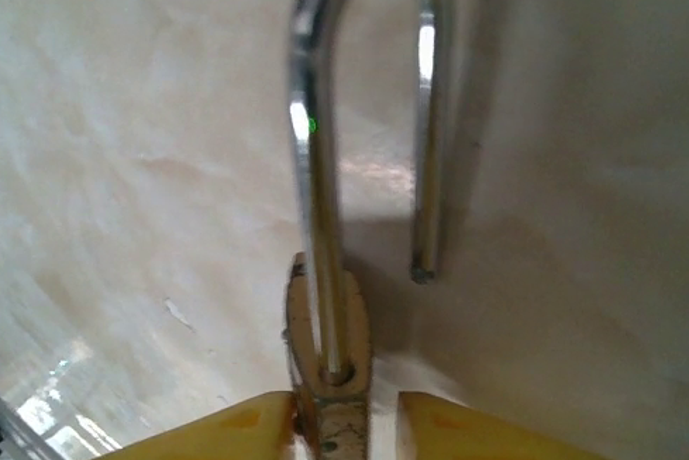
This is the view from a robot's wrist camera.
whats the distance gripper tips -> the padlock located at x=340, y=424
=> 1.2 centimetres
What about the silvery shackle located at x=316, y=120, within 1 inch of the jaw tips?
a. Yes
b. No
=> b. No
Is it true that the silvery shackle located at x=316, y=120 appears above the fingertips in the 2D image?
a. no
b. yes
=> b. yes
